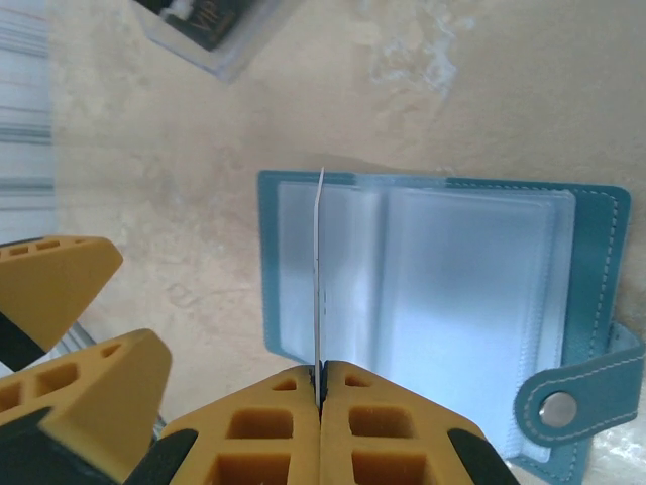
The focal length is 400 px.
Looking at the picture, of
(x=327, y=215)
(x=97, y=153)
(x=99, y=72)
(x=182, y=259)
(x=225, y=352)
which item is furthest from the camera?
(x=97, y=153)

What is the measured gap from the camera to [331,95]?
0.634 feet

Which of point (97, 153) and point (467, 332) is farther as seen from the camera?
point (97, 153)

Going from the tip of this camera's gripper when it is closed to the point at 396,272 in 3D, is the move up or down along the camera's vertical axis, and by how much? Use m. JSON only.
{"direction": "up", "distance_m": 0.020}

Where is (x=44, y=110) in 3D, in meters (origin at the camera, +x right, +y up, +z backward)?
(-0.388, 0.182, -0.555)

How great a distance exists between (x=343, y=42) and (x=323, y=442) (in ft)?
0.575

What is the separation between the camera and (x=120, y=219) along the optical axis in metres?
0.388

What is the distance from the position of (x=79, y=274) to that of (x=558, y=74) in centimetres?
22.2

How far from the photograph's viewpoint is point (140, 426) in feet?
0.375

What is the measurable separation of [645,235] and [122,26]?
39.3 cm

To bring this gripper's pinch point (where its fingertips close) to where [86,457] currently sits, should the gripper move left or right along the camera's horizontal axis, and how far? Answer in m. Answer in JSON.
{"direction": "left", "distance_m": 0.060}

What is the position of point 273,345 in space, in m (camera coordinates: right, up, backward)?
(-0.027, -0.060, -0.226)

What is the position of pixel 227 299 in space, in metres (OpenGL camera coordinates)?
(-0.064, -0.041, -0.275)

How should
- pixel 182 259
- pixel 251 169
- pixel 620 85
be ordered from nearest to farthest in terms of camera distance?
pixel 620 85 → pixel 251 169 → pixel 182 259

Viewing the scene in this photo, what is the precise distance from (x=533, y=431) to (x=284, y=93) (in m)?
0.187

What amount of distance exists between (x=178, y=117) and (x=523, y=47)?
23.8 cm

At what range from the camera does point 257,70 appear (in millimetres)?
227

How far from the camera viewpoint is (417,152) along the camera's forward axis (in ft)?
0.544

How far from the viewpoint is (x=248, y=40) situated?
227mm

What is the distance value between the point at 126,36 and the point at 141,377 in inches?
12.88

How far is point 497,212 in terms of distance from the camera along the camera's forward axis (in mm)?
139

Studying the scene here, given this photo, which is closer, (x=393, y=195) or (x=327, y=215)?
(x=393, y=195)

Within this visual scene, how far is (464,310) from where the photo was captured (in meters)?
0.150

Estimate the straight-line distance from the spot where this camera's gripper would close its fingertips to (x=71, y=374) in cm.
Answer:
7.4

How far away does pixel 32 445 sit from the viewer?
3.63 inches

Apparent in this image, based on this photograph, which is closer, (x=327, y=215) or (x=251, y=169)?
(x=327, y=215)

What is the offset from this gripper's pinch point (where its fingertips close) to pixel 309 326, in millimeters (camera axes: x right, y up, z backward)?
(-7, -11, -114)
